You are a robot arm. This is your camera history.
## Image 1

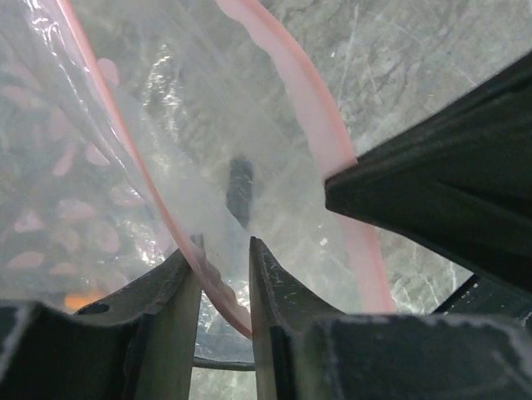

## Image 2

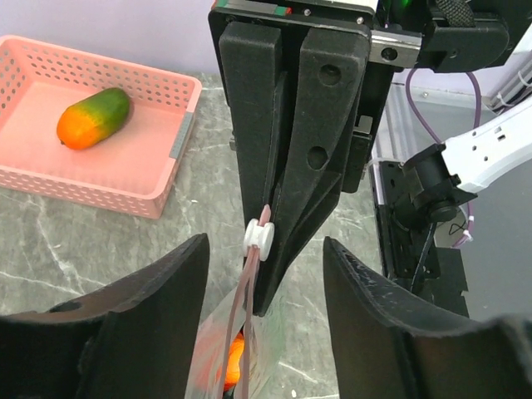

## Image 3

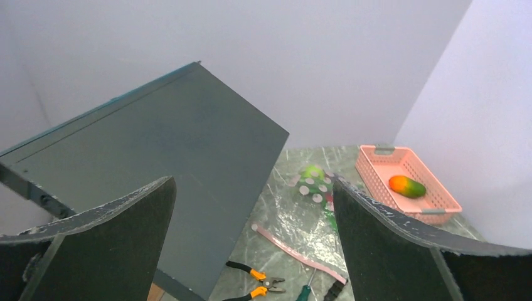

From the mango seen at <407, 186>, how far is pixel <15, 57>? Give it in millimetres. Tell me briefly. Around 1069 mm, point to point.
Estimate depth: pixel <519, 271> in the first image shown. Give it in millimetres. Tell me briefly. I'd say 105 mm.
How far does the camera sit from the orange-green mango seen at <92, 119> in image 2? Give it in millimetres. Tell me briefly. Close to 517 mm.
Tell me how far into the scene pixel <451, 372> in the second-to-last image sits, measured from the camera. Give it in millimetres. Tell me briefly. Looks like 45 mm.
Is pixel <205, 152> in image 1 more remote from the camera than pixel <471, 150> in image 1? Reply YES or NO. YES
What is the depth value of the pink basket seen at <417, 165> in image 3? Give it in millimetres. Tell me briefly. Roughly 945 mm from the viewpoint.
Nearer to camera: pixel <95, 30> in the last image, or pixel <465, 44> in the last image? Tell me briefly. Closer: pixel <95, 30> in the last image
